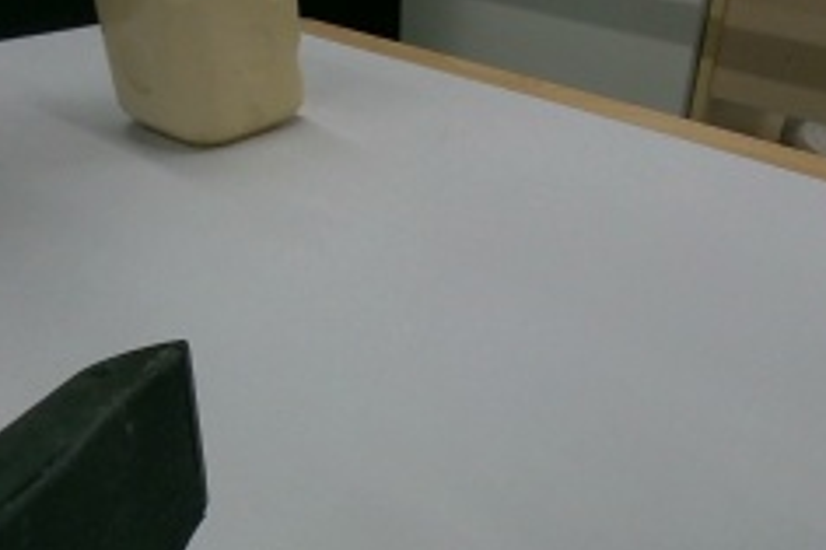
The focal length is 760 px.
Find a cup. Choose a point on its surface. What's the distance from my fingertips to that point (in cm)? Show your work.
Where the fingertips would meet: pixel (545, 366), depth ≈ 11.2 cm
Cup: pixel (197, 19), depth ≈ 36.2 cm
Forward = object depth - fingertip depth = 36.2 - 11.2 = 25.0 cm
Right of the fingertips ≈ -14.6 cm
Down from the fingertips ≈ -15.1 cm
Straight-line distance = √(forward² + right² + down²) = √(25.0² + (-14.6)² + (-15.1)²) = 32.7 cm
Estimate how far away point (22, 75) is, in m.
0.49
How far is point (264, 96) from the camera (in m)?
0.41
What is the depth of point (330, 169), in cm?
38.4
